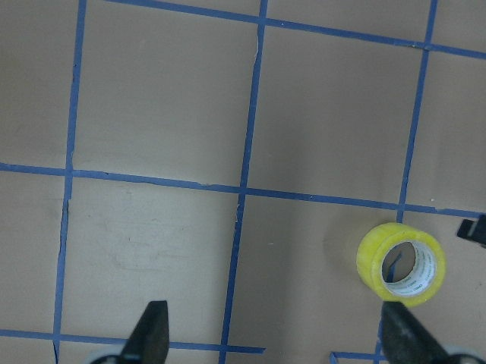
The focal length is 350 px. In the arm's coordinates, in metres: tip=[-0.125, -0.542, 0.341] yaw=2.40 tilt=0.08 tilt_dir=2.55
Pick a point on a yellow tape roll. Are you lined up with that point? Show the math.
Yellow tape roll: pixel (422, 282)
Going straight down, the gripper lands at: (234, 201)
Gap right in the image ≈ 0.269 m
Gap up in the image ≈ -0.121 m
Image right, in the arm's axes = (cos(yaw), sin(yaw)) = (cos(2.40), sin(2.40)) = (-0.737, 0.675)
Image up, in the arm's axes = (-sin(yaw), cos(yaw)) = (-0.675, -0.737)
Move = gap right × image right + gap up × image up = 0.269 × (-0.737, 0.675) + (-0.121) × (-0.675, -0.737) = (-0.117, 0.271) m
Target = tip + move = (-0.125, -0.542) + (-0.117, 0.271) = (-0.242, -0.271) m
Length of the move = √((-0.117)² + 0.271²) = 0.295 m
Lined up (within 0.02 m)? 0.295 ≥ 0.02, so no
